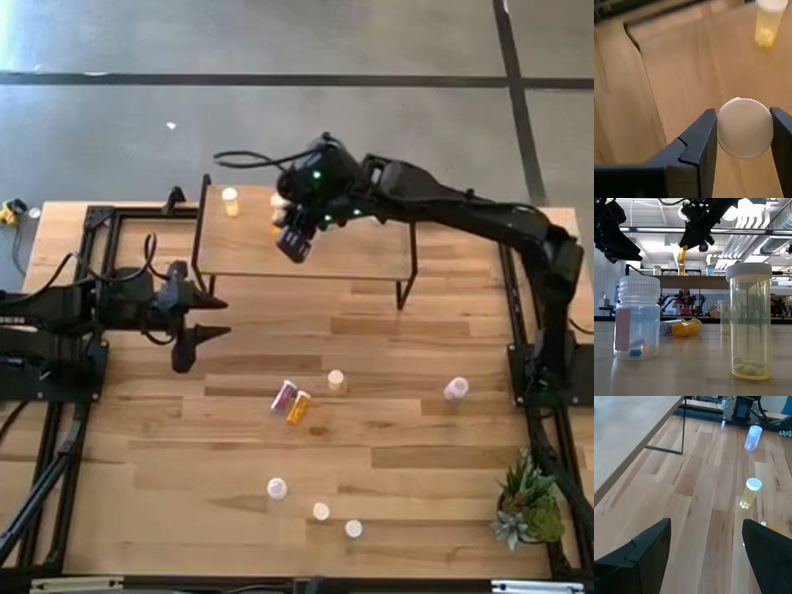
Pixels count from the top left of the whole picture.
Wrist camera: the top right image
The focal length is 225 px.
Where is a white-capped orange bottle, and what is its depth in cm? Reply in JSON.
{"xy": [744, 127], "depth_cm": 9.8}
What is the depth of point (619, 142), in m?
0.351
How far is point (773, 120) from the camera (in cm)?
9.5
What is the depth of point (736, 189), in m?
0.185
